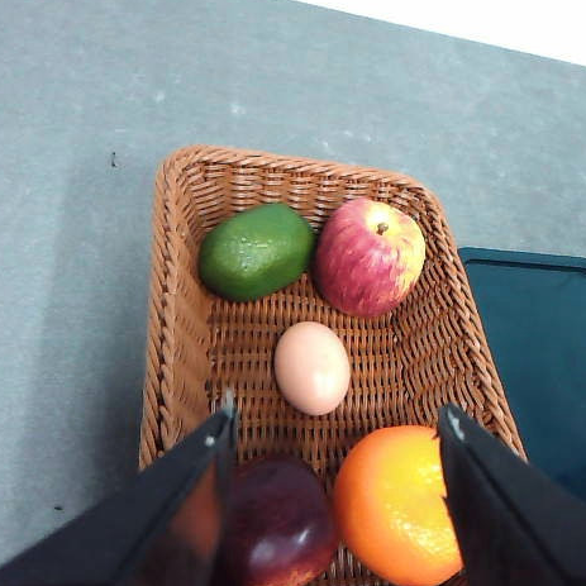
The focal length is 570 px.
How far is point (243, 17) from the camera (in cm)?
60.2
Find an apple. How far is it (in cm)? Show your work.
Pixel: (368, 255)
Edge pixels: (341, 311), (393, 207)
Apparent size = sqrt((393 - 341)**2 + (311 - 207)**2) = 116 px
Physical size ~ 7.7 cm
Depth = focal length * physical size / apparent size = 570 * 7.7 / 116 = 37.8 cm
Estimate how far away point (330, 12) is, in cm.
66.1
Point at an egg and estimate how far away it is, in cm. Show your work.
Pixel: (311, 367)
Edge pixels: (312, 322), (312, 415)
Apparent size = 415 - 322 = 93 px
Physical size ~ 5.6 cm
Depth = focal length * physical size / apparent size = 570 * 5.6 / 93 = 34.3 cm
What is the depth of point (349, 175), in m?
0.407
